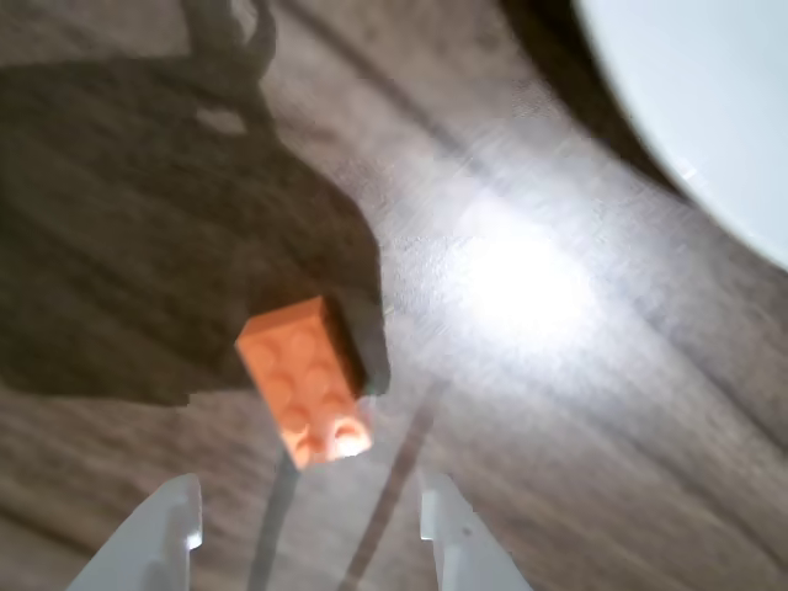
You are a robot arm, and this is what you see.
<question>Roughly how long would you say the lego block is? In inches, please.</question>
<answer>about 1.4 inches</answer>
<question>Let me know the depth of the wooden table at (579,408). In inches, please.</question>
<answer>about 4.3 inches</answer>
